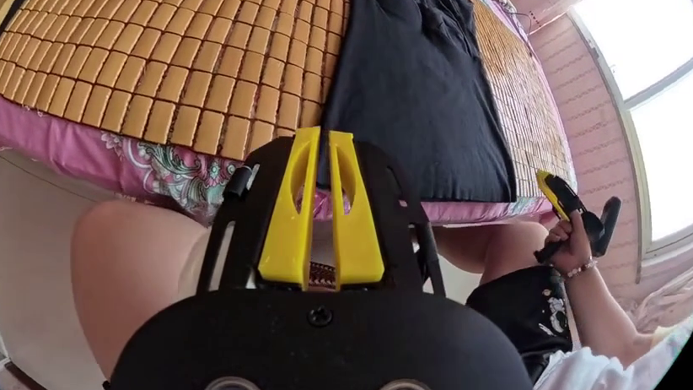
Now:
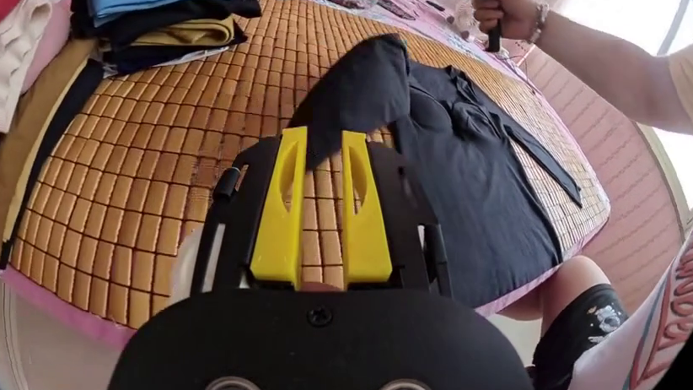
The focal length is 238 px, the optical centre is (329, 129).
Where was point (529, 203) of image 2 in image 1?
[490, 127]
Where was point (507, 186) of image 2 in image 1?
[469, 99]
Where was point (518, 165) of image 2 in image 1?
[487, 87]
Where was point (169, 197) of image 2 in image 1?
[123, 7]
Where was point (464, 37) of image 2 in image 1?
out of view
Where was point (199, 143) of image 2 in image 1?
out of view
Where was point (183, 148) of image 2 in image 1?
out of view
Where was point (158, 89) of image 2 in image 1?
out of view
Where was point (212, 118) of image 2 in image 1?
out of view
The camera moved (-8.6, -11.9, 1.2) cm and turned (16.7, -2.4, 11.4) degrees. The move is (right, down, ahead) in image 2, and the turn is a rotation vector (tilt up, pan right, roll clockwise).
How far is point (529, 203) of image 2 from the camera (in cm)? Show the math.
Match in image 1: (490, 127)
Lens distortion: too large to triangulate
Depth ≈ 43.3 cm
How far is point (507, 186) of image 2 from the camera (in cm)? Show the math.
Match in image 1: (469, 99)
Lens distortion: too large to triangulate
Depth ≈ 44.3 cm
